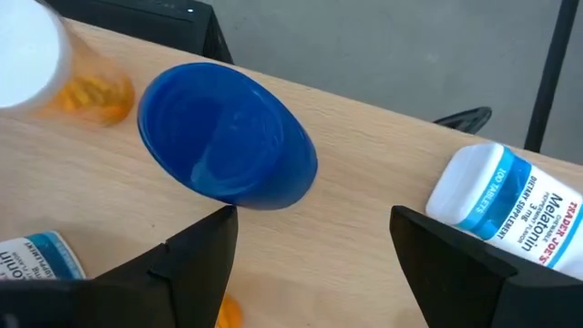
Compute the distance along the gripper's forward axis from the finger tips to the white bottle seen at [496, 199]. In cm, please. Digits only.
3.3
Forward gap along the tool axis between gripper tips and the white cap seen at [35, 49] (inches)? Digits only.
1.0
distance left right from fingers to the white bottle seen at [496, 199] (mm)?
91 to the right
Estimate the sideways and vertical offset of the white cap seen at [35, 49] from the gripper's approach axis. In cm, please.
10.9 to the left, 5.8 up
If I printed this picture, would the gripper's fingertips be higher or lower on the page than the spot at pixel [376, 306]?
higher
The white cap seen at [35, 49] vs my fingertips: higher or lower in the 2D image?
higher
